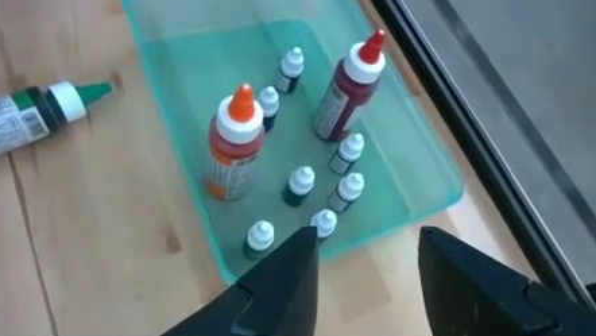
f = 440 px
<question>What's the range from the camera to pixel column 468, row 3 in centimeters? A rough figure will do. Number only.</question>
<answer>197</answer>
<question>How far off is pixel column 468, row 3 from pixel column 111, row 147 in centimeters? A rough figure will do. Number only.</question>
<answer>202</answer>
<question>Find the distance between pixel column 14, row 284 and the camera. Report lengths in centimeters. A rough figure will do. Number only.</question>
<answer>29</answer>
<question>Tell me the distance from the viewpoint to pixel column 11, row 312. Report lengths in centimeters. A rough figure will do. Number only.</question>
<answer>28</answer>
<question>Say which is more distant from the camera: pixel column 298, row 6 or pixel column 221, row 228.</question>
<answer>pixel column 298, row 6</answer>
